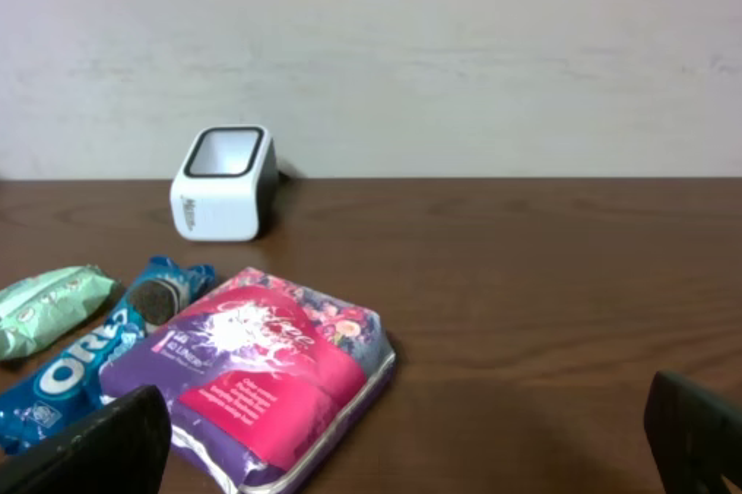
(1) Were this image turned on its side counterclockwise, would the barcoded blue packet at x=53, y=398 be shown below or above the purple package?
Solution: below
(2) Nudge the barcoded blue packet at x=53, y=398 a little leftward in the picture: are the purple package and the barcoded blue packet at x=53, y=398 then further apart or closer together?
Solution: further apart
